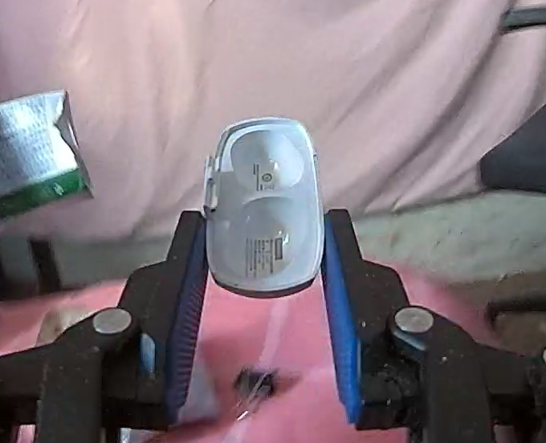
Tell me the distance from the viewpoint to pixel (392,352). Give it in meters. -> Maybe 0.08 meters.
What distance separates pixel (7,412) from the camera, in meters? -> Somewhere near 0.07 meters.
Tell me how far into the scene pixel (519,299) sits, measured from the camera. Give it in meters. -> 0.98 meters or so.
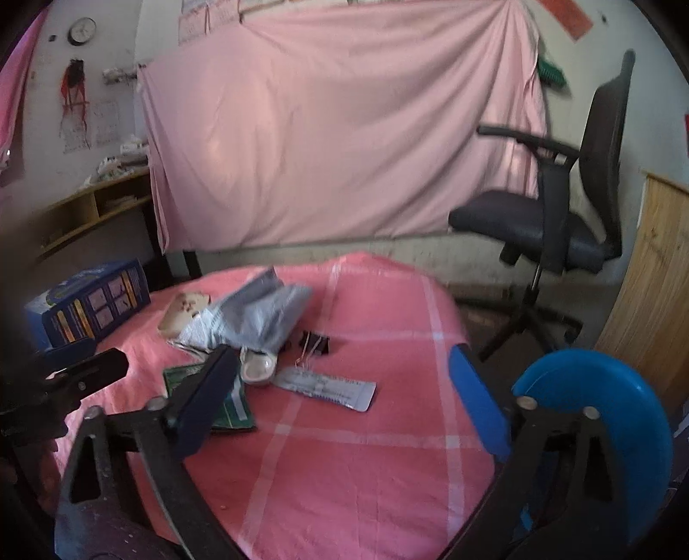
Tell me the distance from the viewpoint to pixel (457,201). Give it in meters. -> Maybe 0.99 meters.
What distance separates pixel (332,365) from the camera, in meters? -> Somewhere near 0.20 meters.
Tell me how far into the scene the bench at pixel (344,474) sits, measured from the camera. Give it in meters. -> 0.12 meters or so.
